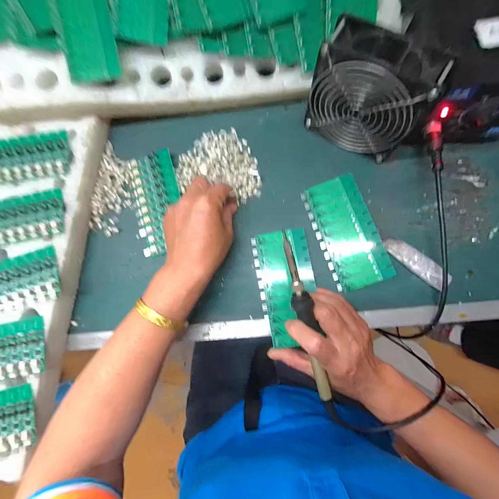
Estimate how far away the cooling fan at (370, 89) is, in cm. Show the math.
Edge pixels: (319, 51), (440, 99)
Physical span: about 14.7 cm
Span in the image = sqrt((440 - 319)^2 + (99 - 51)^2) = 130 px
Focal length: about 240 px
Distance from the camera = focal length * physical span / span in the image = 240 * 14.7 / 130 = 27.1 cm
